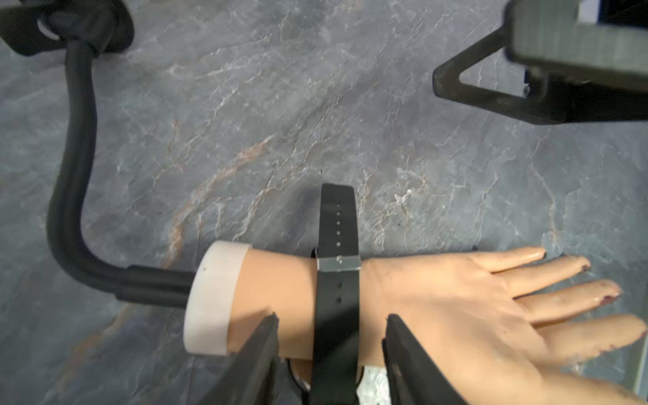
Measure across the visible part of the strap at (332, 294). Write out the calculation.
True span ≈ 1.9 cm
Opposite edges: (316, 294), (359, 295)
Span in pixels = sqrt((359 - 316)^2 + (295 - 294)^2) = 43 px
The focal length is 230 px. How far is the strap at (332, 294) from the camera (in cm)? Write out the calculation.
Depth = focal length * true span / span in pixels = 230 * 1.9 / 43 = 10.2 cm
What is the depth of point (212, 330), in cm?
9.4
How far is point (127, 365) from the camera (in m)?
0.117
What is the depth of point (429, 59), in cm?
27.2
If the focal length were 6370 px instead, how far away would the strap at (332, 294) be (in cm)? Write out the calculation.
Depth = focal length * true span / span in pixels = 6370 * 1.9 / 43 = 281.5 cm
